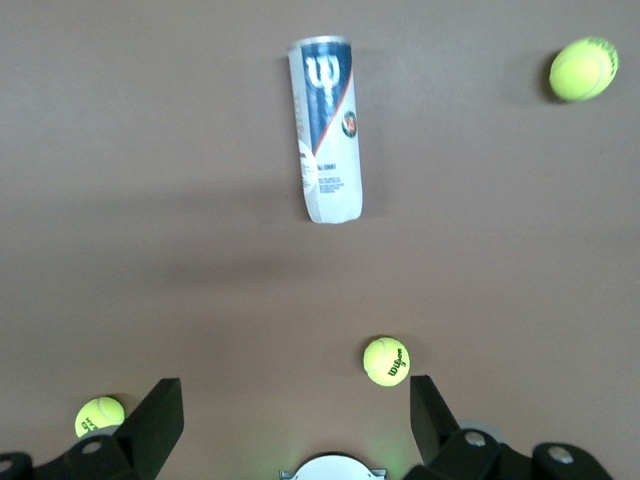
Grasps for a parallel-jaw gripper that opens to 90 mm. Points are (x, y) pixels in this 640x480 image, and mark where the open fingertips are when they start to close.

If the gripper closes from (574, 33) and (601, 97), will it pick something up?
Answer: Yes

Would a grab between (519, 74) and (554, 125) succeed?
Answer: No

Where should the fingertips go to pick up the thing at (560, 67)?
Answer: [[577, 32], [580, 108]]

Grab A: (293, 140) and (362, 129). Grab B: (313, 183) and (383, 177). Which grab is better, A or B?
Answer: A

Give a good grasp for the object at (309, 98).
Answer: [[291, 139], [363, 131]]

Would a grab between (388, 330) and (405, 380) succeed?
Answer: Yes

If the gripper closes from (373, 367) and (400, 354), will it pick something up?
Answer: No

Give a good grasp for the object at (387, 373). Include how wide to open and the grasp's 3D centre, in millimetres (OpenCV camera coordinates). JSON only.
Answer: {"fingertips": [[357, 365], [414, 352]], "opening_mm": 87, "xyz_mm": [95, 174, 574]}

